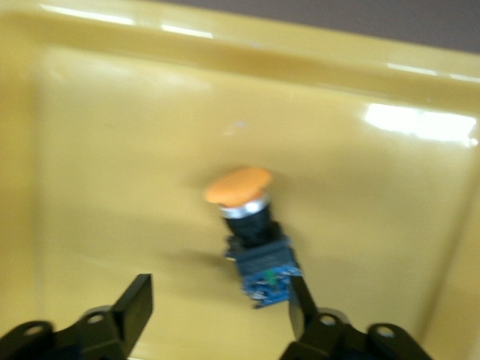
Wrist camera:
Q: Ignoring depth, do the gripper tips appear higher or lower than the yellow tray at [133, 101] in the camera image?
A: Lower.
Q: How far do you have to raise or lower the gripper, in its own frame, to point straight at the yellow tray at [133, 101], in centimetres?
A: Up 10.6 cm.
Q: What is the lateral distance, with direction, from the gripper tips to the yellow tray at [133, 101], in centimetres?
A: Left 5.5 cm.
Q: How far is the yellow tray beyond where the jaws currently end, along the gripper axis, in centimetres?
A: 2.7 cm.
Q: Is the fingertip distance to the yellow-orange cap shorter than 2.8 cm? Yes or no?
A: No.
